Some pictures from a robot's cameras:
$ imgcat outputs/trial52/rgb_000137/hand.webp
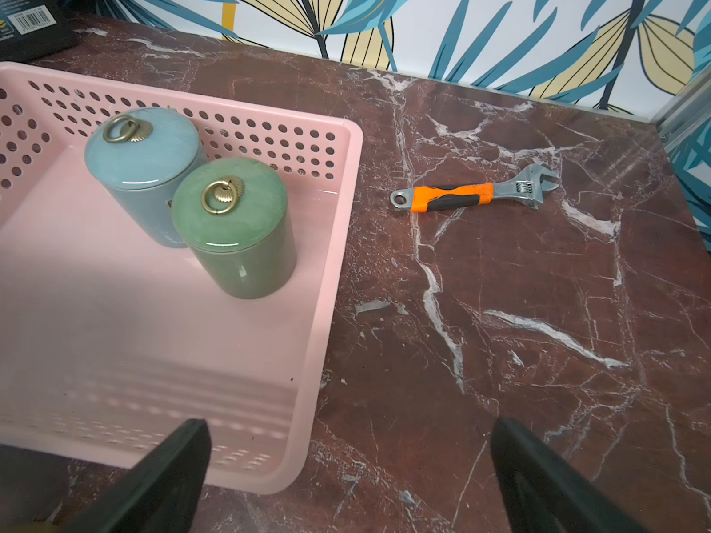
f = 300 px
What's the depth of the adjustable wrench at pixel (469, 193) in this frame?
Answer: approx. 13.0 in
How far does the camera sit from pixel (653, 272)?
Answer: approx. 12.8 in
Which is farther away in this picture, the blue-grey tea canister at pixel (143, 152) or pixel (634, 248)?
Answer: pixel (634, 248)
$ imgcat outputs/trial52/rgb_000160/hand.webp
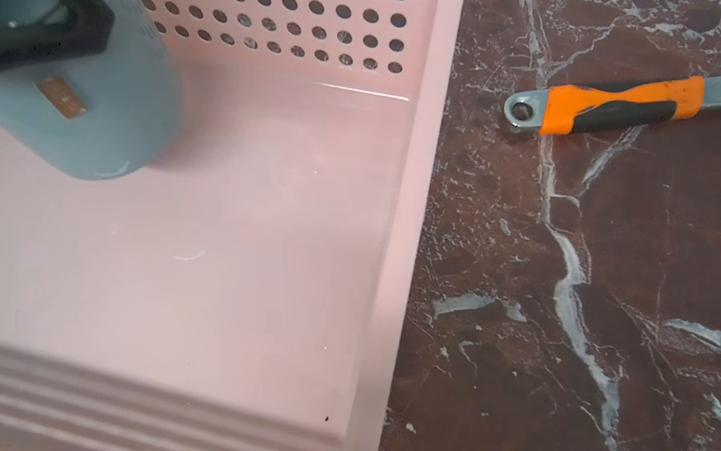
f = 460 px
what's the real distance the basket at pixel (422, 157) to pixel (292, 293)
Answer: approx. 4.2 in
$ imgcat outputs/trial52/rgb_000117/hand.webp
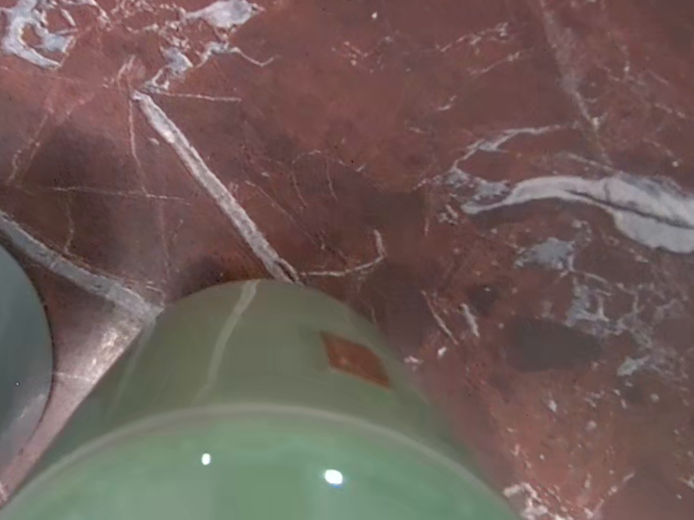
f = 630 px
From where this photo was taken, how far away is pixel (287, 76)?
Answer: approx. 6.9 in
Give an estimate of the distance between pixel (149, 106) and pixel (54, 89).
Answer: approx. 1.1 in
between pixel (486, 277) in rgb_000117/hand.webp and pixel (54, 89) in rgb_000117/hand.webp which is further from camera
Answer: pixel (486, 277) in rgb_000117/hand.webp
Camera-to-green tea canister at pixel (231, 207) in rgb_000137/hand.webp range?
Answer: approx. 7.7 in
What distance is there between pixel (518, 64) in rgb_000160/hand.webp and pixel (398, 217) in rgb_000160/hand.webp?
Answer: approx. 7.2 in
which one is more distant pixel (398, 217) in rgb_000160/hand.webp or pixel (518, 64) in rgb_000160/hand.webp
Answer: pixel (518, 64) in rgb_000160/hand.webp
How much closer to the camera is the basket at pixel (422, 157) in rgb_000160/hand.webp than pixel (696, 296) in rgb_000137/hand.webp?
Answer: 5.1 in
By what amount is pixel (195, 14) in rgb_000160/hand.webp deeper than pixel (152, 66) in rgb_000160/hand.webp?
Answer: approx. 2.7 in
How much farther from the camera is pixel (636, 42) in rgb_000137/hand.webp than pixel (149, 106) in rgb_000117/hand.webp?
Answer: 9.0 in
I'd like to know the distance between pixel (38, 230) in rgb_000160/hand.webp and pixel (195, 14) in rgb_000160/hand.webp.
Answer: approx. 5.8 in
